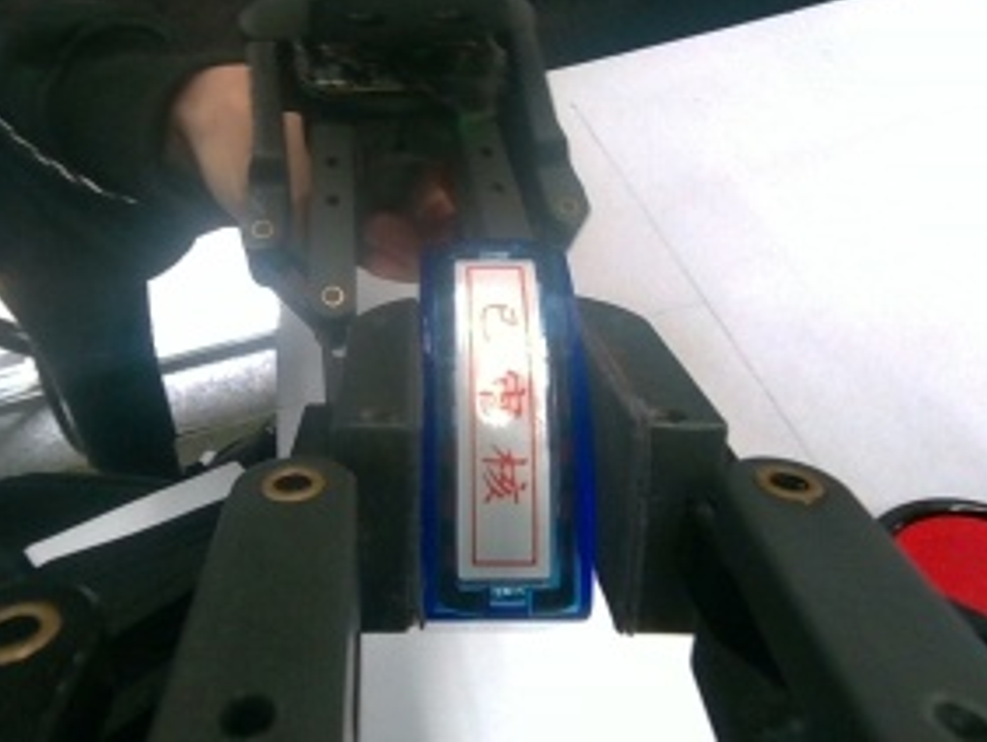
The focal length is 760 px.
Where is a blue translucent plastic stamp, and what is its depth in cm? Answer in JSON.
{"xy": [505, 477], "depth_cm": 8.8}
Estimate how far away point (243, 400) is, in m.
1.374
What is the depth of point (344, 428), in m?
0.077
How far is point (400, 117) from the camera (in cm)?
19.0
